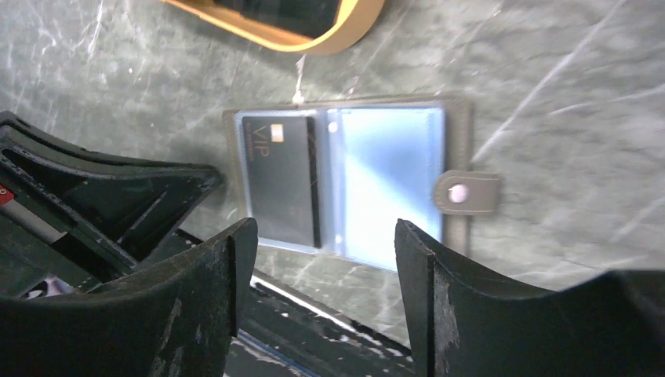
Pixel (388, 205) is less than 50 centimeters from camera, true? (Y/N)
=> Y.
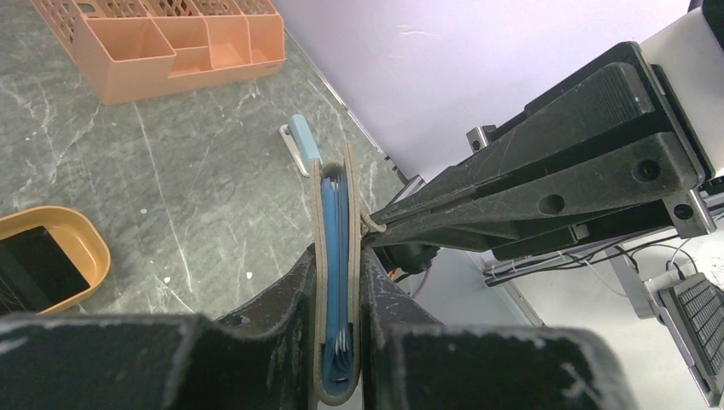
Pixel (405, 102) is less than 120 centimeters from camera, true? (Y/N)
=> Y.
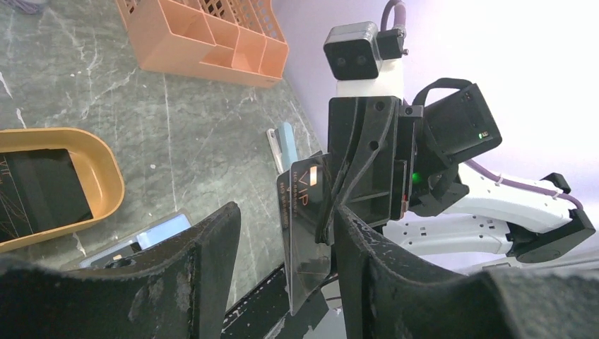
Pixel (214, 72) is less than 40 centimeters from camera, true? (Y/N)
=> N.
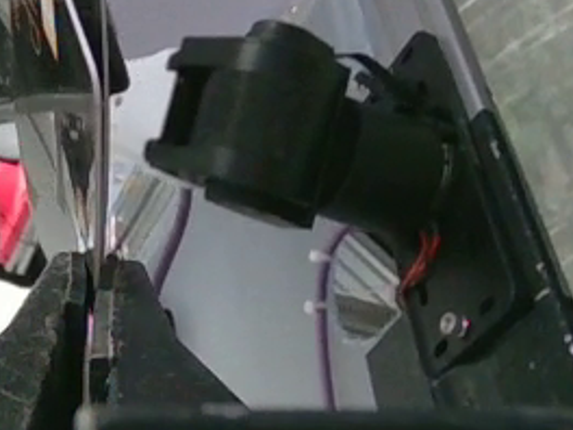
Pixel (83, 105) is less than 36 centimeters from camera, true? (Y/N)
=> Y.
